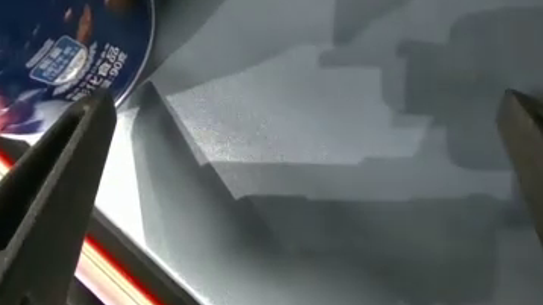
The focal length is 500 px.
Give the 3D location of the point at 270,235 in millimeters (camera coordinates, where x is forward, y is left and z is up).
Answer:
(138, 0, -23)

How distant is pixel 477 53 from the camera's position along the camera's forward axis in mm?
138

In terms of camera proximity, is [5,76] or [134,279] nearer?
[5,76]

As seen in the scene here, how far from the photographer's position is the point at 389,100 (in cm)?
13.8

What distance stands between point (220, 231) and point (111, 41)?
2.28 inches

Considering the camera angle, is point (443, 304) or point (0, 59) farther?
point (443, 304)

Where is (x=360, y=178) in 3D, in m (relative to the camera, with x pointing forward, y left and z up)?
(0.137, -0.024, -0.007)

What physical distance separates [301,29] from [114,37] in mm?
51

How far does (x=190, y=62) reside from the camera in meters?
0.140

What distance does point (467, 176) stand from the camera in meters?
0.137

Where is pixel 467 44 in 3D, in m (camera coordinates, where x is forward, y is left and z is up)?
(0.138, -0.055, 0.030)

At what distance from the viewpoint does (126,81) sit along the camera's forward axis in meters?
0.134

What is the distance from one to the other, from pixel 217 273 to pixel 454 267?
0.209ft

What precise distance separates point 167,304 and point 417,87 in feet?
0.301

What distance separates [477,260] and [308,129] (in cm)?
5.7

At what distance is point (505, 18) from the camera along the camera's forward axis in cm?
13.8

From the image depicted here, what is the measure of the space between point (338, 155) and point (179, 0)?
0.207 ft

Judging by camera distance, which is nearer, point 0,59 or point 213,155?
point 0,59

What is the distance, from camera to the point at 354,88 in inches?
5.45

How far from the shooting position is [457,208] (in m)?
0.136

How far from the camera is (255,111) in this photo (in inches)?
5.48
